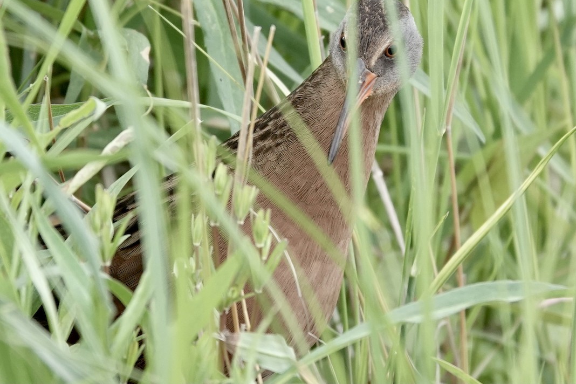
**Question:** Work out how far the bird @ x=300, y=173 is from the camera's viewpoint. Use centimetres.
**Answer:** 36.1 cm.

